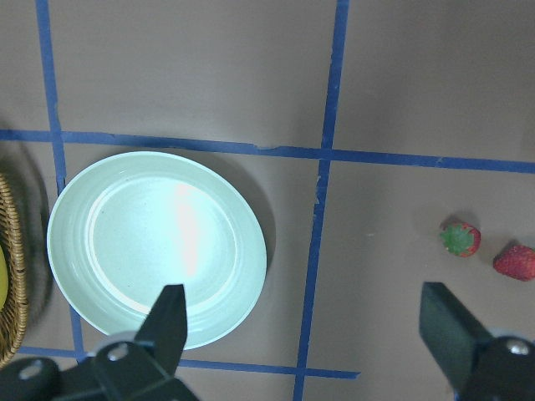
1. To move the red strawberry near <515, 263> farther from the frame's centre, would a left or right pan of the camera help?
left
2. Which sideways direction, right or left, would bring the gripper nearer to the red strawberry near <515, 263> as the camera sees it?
right
